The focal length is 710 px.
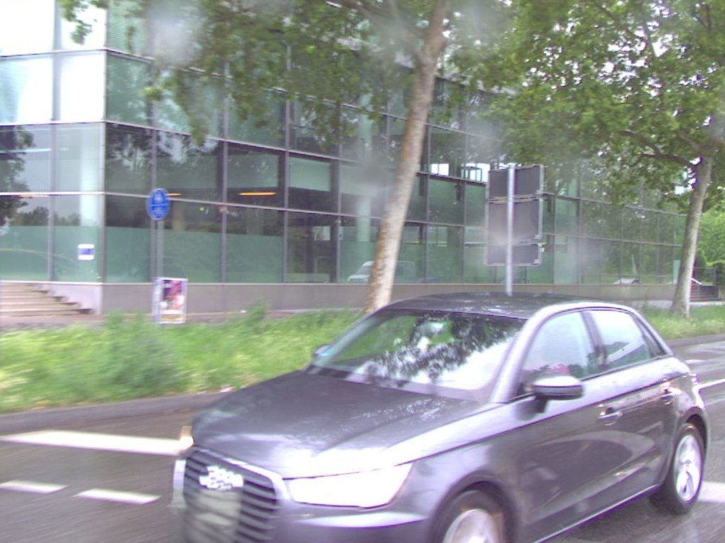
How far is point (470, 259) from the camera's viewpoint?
31710mm

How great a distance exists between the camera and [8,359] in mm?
7846

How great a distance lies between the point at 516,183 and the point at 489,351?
12638 millimetres

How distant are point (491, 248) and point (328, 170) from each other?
17.0 meters

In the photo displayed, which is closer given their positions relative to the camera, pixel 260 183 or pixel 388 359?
pixel 388 359

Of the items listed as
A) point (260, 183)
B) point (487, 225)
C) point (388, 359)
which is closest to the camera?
point (388, 359)

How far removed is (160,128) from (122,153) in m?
6.61

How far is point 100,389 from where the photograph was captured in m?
7.40

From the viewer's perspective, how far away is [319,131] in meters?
17.3

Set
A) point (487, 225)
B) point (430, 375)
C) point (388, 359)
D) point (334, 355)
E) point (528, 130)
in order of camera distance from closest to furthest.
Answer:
1. point (334, 355)
2. point (388, 359)
3. point (430, 375)
4. point (487, 225)
5. point (528, 130)

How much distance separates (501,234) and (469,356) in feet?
42.4

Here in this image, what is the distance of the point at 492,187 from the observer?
58.7 feet

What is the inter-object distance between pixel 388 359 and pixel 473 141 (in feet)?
113

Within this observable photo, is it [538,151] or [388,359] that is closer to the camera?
[388,359]

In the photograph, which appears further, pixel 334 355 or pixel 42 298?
pixel 42 298

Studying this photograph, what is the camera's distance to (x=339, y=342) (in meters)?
4.65

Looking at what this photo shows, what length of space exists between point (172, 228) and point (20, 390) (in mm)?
65129

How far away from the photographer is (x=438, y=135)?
115 ft

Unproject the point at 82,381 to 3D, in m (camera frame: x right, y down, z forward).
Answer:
(-3.07, 1.17, 7.41)

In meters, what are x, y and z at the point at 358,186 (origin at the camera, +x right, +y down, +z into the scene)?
(-0.31, -4.23, 36.96)

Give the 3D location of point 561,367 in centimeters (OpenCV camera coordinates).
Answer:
(118, 56, 450)

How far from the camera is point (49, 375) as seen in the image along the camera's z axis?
774 centimetres

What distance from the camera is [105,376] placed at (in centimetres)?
744
